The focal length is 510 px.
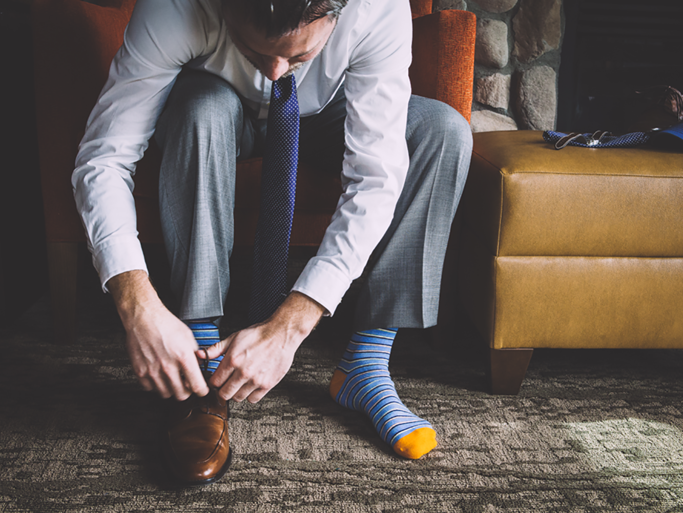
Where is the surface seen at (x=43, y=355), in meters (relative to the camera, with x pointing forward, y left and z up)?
(1.01, 0.59, -0.20)

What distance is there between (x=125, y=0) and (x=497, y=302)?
1137mm

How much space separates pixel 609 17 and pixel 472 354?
1.35 metres

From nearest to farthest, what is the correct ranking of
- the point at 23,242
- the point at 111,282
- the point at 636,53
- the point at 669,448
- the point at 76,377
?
the point at 111,282 < the point at 669,448 < the point at 76,377 < the point at 23,242 < the point at 636,53

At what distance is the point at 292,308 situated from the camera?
653mm

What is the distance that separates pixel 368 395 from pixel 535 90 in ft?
4.54

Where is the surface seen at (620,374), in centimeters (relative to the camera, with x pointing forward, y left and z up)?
(103, -55, -23)

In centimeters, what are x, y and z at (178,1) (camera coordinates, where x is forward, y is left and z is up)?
(67, 21, 34)

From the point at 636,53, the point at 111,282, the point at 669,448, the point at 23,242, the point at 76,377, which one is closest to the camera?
the point at 111,282

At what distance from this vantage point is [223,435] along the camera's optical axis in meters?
0.71

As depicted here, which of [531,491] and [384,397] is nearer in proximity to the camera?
[531,491]

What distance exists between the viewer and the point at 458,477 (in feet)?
2.30

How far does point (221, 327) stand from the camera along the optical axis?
1182mm

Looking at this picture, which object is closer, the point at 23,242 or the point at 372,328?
the point at 372,328

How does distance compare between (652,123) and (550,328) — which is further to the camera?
(652,123)

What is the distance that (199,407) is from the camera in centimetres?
74

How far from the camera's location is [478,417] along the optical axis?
2.80ft

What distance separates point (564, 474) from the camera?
715 millimetres

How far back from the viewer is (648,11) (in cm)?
174

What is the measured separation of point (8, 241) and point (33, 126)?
0.29 metres

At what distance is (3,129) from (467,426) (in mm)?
1110

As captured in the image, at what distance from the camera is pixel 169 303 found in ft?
4.44

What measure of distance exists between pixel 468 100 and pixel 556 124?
3.00 ft
